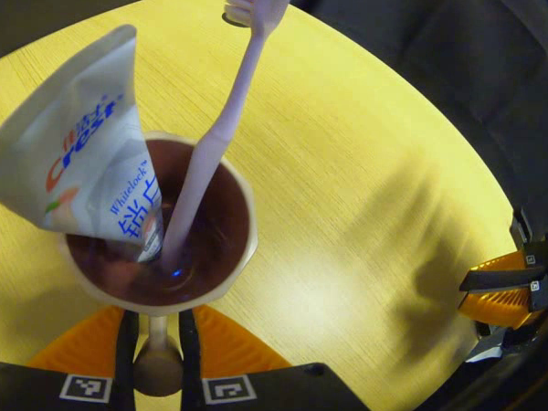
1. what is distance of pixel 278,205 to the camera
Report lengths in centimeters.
26.0 centimeters.
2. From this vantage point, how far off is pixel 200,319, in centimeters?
12.0 centimeters.
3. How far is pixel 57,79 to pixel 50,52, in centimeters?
33.7 centimeters.
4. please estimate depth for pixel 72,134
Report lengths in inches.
1.9 inches.
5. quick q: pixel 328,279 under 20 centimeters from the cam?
No.
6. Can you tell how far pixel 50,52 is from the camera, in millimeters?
227 millimeters.
